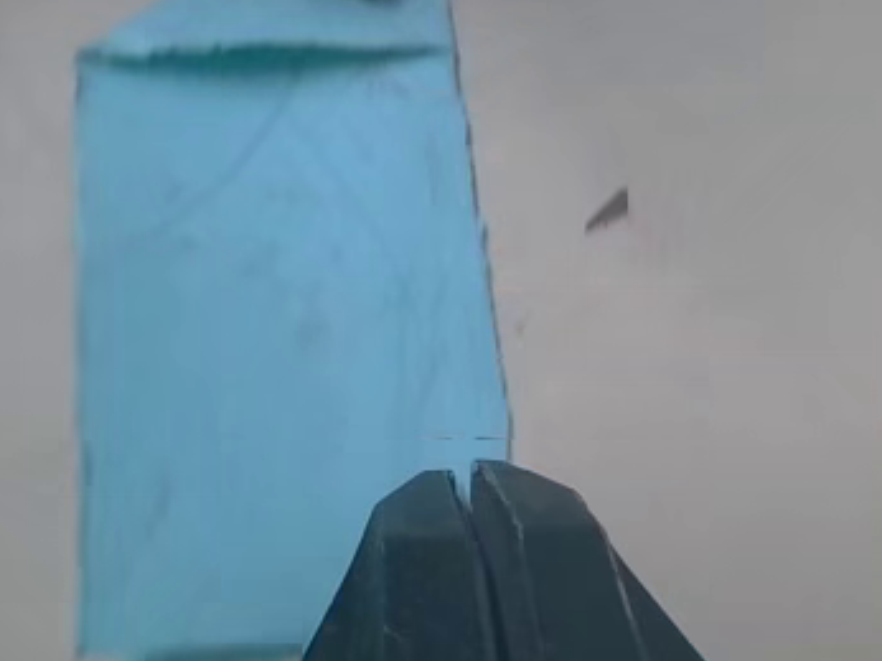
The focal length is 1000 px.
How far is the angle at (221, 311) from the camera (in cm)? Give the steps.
Real size ≈ 5.3 cm
Endpoints: (74, 313), (491, 309)
Size in the image = sqrt((491 - 74)^2 + (313 - 309)^2) = 417 px
Depth = focal length * real size / size in the image = 1000 * 5.3 / 417 = 12.7 cm
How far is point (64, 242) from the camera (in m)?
0.134
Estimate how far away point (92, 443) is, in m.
0.120
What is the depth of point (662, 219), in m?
0.132
